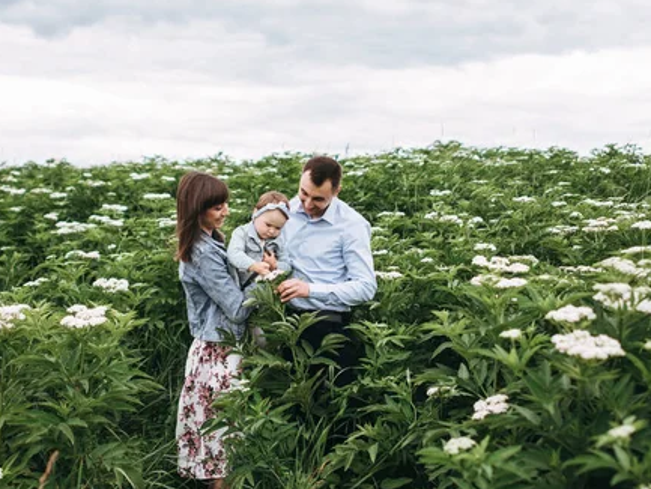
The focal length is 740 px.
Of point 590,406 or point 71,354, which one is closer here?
point 590,406

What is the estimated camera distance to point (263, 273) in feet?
16.9

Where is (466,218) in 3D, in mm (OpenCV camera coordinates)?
(1642, -297, 8680)

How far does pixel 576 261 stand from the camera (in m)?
7.11

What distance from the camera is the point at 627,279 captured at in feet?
14.2

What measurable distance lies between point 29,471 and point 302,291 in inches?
79.5

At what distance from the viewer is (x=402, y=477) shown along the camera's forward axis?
4748 millimetres

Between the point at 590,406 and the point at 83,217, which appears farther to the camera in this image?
the point at 83,217

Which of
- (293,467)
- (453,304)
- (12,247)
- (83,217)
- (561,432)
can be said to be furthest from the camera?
(83,217)

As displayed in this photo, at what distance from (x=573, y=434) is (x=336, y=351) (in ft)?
7.10

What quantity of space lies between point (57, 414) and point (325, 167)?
251 centimetres

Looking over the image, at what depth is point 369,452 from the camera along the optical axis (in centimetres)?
453

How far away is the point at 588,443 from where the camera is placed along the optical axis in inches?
132

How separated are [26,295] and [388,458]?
3553mm

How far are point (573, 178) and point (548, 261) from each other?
4.56 meters

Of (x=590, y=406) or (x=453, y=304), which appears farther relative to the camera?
(x=453, y=304)

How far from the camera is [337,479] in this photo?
15.6ft

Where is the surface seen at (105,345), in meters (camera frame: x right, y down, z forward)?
(-1.34, 0.62, 4.54)

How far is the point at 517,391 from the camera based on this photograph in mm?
3976

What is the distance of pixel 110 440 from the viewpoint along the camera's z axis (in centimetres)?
556

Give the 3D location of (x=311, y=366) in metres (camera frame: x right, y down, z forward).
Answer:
(-0.10, 0.89, 5.46)

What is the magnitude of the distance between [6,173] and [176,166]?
3404 mm

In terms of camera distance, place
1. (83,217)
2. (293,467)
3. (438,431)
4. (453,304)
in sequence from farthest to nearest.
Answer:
(83,217)
(453,304)
(293,467)
(438,431)
